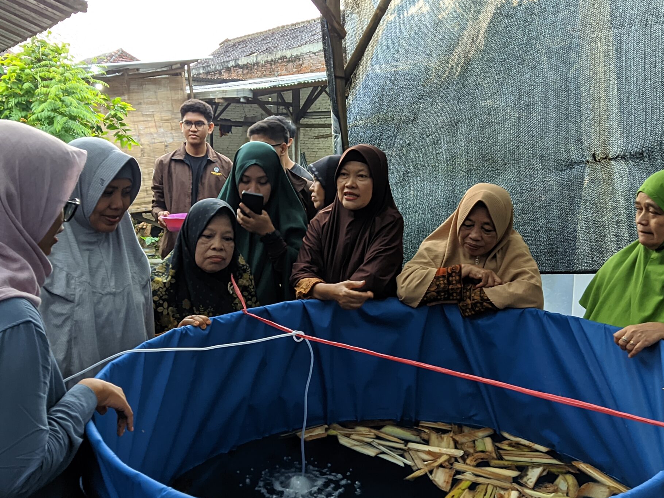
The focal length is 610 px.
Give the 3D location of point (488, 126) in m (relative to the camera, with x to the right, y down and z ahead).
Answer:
(0.99, -0.77, 3.84)

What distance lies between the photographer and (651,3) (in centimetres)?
314

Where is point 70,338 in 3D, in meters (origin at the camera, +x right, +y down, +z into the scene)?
(-1.06, 0.36, 2.50)

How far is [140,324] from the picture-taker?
274 centimetres

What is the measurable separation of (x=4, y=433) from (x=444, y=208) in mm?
3252

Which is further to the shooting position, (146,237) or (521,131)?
(146,237)

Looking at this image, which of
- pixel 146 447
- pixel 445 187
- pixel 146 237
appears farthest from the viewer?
pixel 146 237

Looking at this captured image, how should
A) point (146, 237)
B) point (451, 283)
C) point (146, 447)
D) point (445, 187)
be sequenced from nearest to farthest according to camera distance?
point (146, 447), point (451, 283), point (445, 187), point (146, 237)

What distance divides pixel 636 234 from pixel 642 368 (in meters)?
0.94

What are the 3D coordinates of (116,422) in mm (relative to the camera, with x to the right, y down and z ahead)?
(-792, 638, 2252)

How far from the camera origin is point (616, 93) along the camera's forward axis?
325cm

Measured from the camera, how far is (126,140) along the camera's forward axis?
32.6 ft

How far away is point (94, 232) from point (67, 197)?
40.1 inches

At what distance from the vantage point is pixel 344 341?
11.5 ft

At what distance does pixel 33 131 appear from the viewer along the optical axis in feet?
5.35

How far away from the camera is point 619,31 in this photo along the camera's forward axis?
3.25 metres

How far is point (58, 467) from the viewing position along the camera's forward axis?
155cm

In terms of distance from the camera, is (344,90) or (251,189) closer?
(251,189)

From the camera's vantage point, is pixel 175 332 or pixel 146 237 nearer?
pixel 175 332

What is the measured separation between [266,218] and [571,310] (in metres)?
2.80

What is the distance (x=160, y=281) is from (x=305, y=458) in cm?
120

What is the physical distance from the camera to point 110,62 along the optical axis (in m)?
13.9

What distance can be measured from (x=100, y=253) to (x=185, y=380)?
2.41ft
